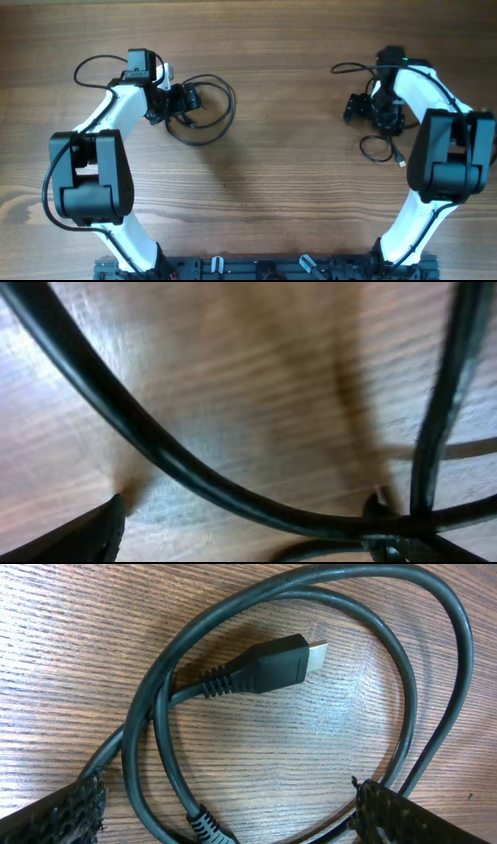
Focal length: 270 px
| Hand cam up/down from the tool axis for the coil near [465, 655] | up |
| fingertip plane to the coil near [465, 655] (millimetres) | 68 |
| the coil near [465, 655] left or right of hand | right |
